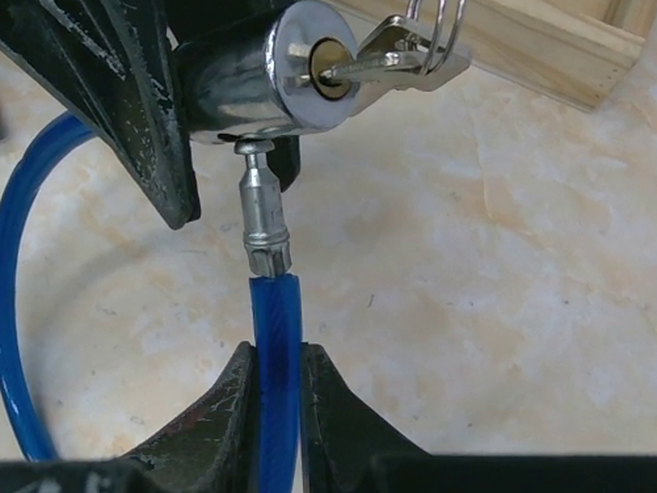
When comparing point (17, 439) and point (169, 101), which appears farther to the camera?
point (17, 439)

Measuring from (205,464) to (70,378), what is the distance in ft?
0.824

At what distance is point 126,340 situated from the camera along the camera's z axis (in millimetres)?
297

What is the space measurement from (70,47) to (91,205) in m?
0.206

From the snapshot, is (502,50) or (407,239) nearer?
(407,239)

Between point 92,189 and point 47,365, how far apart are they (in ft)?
0.339

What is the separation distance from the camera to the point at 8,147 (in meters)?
0.333

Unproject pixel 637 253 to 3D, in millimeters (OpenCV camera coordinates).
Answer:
(181, 5, 339)

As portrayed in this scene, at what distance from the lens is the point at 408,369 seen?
0.997ft

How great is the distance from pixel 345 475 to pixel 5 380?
0.849 feet

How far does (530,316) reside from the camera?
0.320 meters

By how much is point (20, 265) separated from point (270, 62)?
0.873ft

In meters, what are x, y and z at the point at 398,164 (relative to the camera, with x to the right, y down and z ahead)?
(0.041, -0.049, 0.348)

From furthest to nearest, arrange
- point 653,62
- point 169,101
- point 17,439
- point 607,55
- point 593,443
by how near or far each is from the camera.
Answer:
point 653,62 → point 607,55 → point 593,443 → point 17,439 → point 169,101

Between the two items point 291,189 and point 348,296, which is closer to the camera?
point 348,296

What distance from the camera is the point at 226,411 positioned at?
9.4cm

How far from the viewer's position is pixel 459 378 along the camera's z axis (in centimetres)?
30.5

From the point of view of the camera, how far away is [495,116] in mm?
365

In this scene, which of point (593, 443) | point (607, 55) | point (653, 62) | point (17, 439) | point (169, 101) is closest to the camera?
point (169, 101)

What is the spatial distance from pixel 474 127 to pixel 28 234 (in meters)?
0.273

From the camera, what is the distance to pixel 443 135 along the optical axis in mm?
357

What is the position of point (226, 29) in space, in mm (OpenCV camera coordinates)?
(-20, -43, 114)

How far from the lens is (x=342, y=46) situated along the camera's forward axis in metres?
0.110
